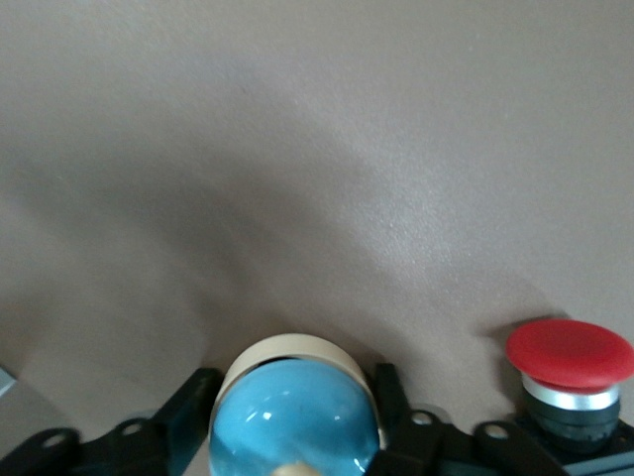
Q1. Okay, how far behind the red push-button seen at (571, 369) does point (515, 205) sit?
A1. 2.2 cm

Q2. Distance of point (159, 29) from camera < 30 cm? Reply YES or NO.
A2. YES

Q3. distance from camera to point (433, 136)?
A3. 13.8 cm

Q4. How far is the red push-button seen at (571, 369) away from point (515, 205)?
A4. 5.8 cm

Q5. How far does point (165, 69) lie from the point of view of this shot?
A5. 13.1 cm

Q6. What's the distance between point (159, 29) and point (161, 243)?
A6. 7.3 cm

Q7. What's the distance from my viewpoint to point (43, 385)?
A7. 14.3 cm

Q8. What's the range from the camera to point (161, 243)?
A8. 13.8 cm

